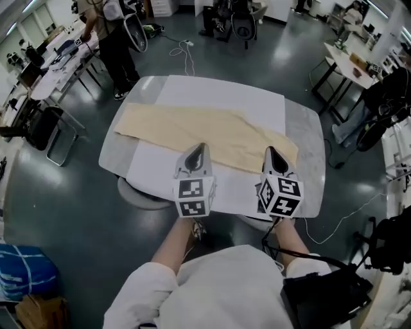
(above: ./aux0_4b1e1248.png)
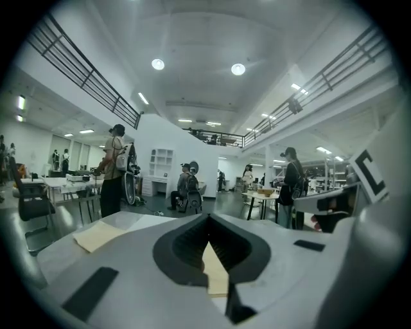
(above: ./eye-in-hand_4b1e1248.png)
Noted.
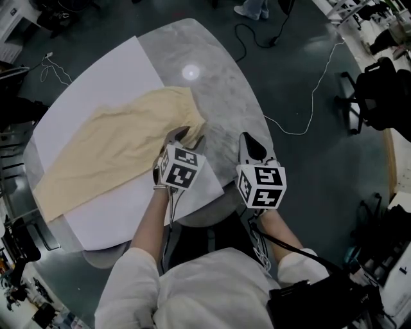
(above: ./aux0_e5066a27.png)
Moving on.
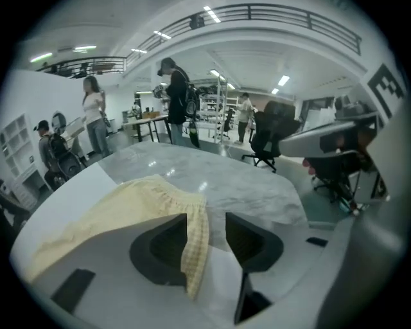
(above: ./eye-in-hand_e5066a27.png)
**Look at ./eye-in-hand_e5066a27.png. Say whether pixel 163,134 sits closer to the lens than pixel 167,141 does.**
no

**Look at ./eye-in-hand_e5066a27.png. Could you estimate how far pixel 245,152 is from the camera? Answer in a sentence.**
The distance between the lens and pixel 245,152 is 213 centimeters.

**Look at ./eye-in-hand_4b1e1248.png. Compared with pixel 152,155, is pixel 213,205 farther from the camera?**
no

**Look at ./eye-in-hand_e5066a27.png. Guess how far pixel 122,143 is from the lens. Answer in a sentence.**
The distance between the lens and pixel 122,143 is 247 centimeters.

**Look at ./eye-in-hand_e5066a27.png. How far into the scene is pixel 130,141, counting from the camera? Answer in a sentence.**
The depth of pixel 130,141 is 258 centimeters.

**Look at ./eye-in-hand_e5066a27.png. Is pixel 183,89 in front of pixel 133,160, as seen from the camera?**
no

